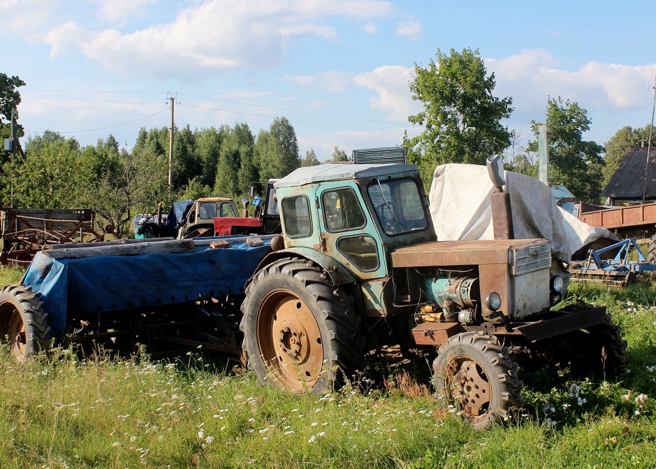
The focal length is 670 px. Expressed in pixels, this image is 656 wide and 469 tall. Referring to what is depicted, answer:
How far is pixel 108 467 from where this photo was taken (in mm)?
4640

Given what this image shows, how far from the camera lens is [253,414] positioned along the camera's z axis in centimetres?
542

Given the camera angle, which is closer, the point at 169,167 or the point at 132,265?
the point at 132,265

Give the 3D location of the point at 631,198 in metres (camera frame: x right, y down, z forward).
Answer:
(16.14, -1.90, 34.98)

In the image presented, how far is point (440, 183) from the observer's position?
12.5 meters

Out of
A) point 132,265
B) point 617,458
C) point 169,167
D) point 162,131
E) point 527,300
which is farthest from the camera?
point 162,131

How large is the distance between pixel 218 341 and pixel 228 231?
858 cm

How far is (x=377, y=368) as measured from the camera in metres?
6.66

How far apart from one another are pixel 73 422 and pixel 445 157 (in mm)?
23667

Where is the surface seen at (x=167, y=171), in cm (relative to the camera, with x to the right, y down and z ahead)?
(-846, -332, 3532)

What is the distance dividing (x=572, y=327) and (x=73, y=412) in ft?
13.6

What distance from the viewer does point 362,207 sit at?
20.1 ft

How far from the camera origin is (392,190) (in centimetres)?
635

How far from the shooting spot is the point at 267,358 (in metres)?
6.75

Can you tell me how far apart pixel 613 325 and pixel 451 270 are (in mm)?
1598

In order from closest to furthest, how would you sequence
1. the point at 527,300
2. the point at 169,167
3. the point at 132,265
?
1. the point at 527,300
2. the point at 132,265
3. the point at 169,167

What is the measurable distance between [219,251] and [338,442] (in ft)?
13.6

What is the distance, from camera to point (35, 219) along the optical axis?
16903mm

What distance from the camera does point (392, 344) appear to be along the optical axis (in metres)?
6.55

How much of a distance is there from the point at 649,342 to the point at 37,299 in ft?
21.9

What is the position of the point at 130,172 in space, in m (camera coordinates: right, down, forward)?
(-8.25, -2.58, 28.12)

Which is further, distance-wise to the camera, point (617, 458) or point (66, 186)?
point (66, 186)

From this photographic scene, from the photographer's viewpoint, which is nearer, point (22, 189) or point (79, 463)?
point (79, 463)
